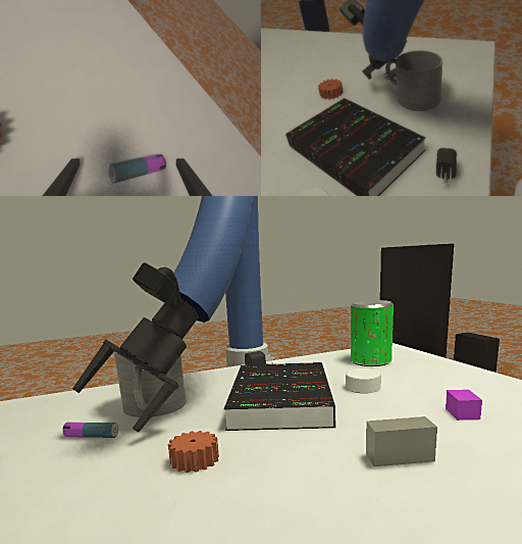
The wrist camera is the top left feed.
Which of pixel x=234, y=178 and pixel x=224, y=109 is at the greater distance from the camera? pixel x=224, y=109
So how far is the battery located at x=136, y=167 from pixel x=28, y=17, in centimeters? A rough figure will do. Spell it out. twenty-three centimetres
Give the depth of the battery located at x=136, y=167 relative to the camera. Report lengths in centimeters. A rough figure will do. Spell it out. sixteen centimetres
